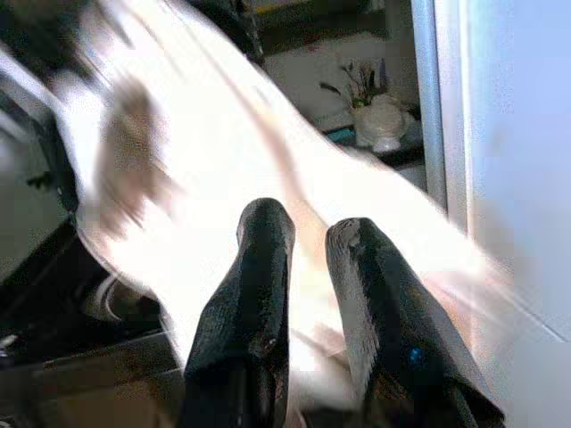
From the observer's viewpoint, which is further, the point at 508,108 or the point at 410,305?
the point at 508,108

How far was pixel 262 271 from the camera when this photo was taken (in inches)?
2.69

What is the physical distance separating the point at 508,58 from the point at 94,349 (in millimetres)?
529

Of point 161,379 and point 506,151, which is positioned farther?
point 161,379

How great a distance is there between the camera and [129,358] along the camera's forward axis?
1.466 ft

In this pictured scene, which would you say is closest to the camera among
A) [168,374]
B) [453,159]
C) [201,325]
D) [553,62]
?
[201,325]

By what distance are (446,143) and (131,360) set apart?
0.439 m

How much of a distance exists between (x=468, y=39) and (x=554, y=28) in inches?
3.12

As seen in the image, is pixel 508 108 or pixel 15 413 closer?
pixel 508 108

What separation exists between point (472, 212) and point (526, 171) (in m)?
0.086

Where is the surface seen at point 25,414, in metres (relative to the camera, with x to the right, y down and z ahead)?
(-0.331, 0.262, 0.463)

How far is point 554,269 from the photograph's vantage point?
25.8cm

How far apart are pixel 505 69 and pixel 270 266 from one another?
28.3cm

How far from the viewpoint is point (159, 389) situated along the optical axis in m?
0.465

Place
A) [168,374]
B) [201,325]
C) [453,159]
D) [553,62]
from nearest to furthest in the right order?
[201,325], [553,62], [453,159], [168,374]

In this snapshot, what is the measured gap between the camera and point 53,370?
452 mm

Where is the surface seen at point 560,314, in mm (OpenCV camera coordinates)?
(202, 77, 262)

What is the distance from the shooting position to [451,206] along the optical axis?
0.360 metres

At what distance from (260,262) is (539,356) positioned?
13.09 inches

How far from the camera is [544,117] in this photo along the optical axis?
0.240 meters

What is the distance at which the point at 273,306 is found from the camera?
6.2cm

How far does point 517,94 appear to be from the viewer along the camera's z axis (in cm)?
26.1

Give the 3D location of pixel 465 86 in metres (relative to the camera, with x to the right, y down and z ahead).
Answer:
(0.156, -0.107, 0.311)
